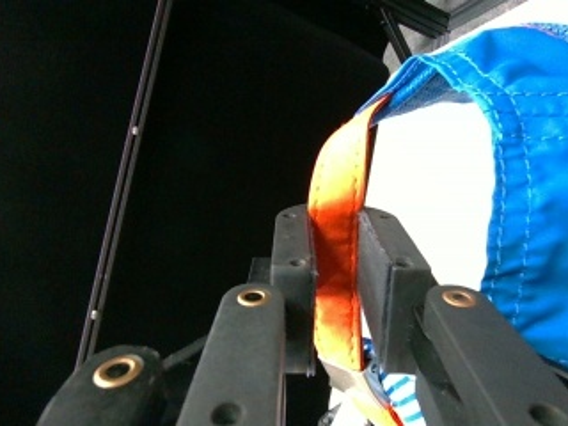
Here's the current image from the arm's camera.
Which is at less depth: the orange strap or pixel column 38, row 384? the orange strap
Give the depth of pixel column 15, row 247 relative to the camera. A rough figure will do. Say it as you would aloud. one hundred four centimetres
